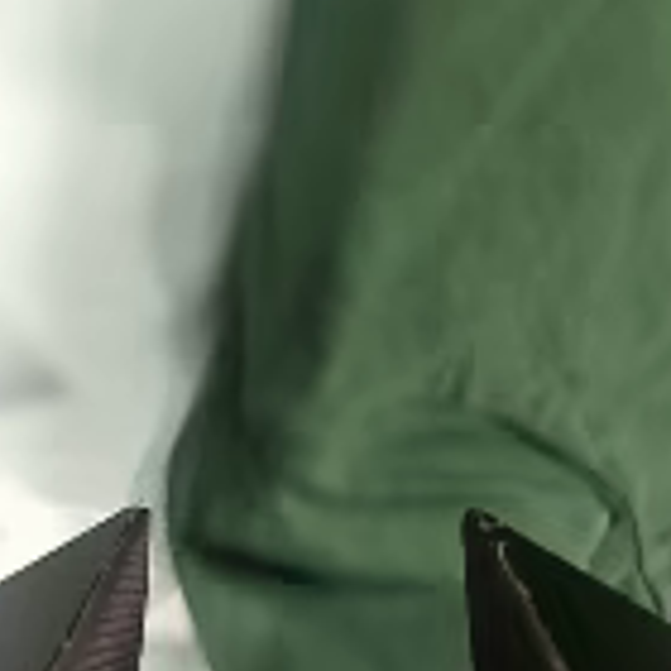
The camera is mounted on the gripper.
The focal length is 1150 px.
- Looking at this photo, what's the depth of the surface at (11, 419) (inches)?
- About 6.9in
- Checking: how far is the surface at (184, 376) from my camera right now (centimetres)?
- About 19.7cm
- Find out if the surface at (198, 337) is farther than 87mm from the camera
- Yes
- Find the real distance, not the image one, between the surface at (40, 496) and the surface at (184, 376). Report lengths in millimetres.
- About 31mm
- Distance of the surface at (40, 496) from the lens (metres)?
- About 0.185m
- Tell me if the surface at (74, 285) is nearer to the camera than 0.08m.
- No
